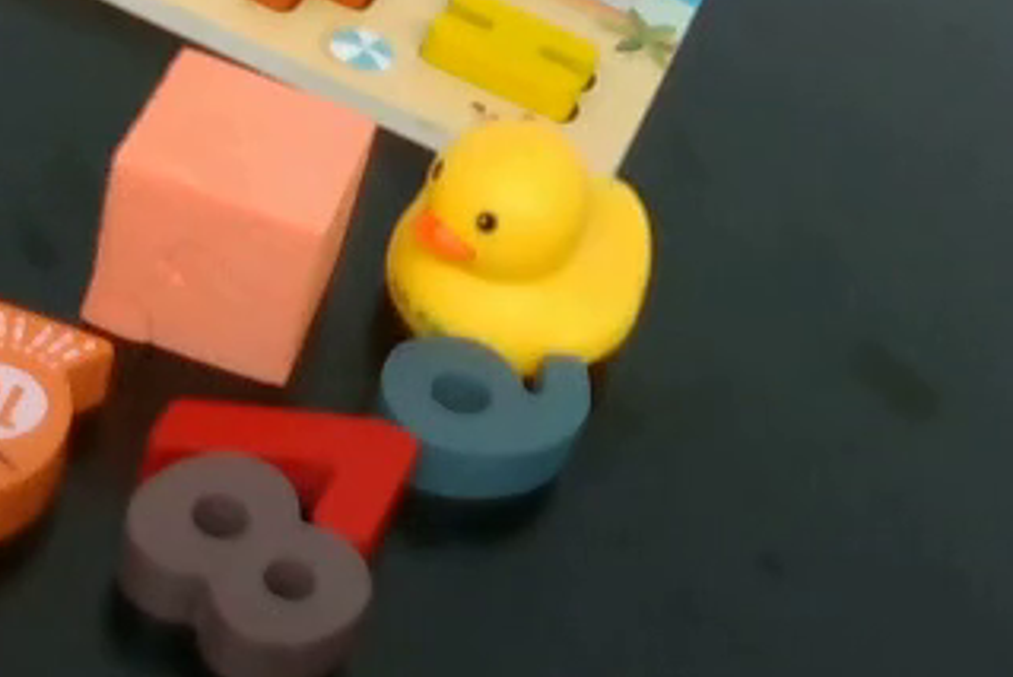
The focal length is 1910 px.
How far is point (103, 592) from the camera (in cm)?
29.0
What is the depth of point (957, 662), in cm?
33.8
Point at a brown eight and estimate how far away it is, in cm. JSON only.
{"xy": [249, 570], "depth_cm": 28.7}
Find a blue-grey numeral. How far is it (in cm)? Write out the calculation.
Pixel: (490, 414)
Edge pixels: (382, 408), (576, 441)
Apparent span = √((576 − 382)² + (441 − 408)²) = 197 px
Real span ≈ 3.4 cm
Depth = focal length × real span / apparent span = 1910 × 3.4 / 197 = 33.0 cm
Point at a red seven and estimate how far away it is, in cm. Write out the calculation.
Pixel: (284, 468)
Edge pixels: (164, 412), (400, 496)
Apparent span = √((400 − 164)² + (496 − 412)²) = 251 px
Real span ≈ 3.9 cm
Depth = focal length × real span / apparent span = 1910 × 3.9 / 251 = 29.7 cm
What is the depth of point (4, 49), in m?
0.367
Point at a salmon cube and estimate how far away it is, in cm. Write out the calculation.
Pixel: (236, 214)
Edge pixels: (171, 351), (273, 80)
Apparent span = √((273 − 171)² + (351 − 80)²) = 290 px
Real span ≈ 5.0 cm
Depth = focal length × real span / apparent span = 1910 × 5.0 / 290 = 32.9 cm
